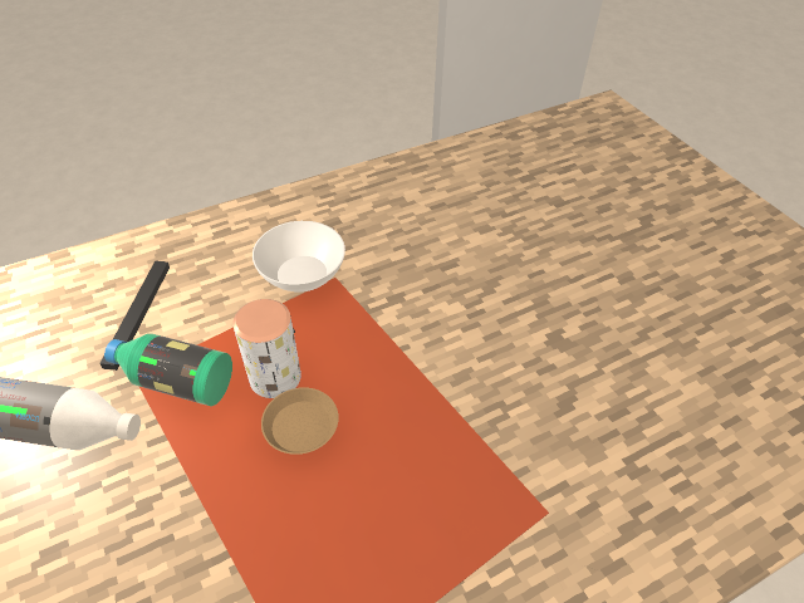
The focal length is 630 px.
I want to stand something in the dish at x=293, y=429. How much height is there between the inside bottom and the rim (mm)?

Roughly 15 mm.

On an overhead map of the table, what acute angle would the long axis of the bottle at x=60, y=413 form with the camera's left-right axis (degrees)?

Roughly 9 deg.

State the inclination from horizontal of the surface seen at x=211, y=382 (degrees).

Roughly 88 deg.

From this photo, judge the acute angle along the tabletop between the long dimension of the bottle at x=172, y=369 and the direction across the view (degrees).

Roughly 17 deg.

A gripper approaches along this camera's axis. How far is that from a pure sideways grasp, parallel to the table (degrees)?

Roughly 48 deg.

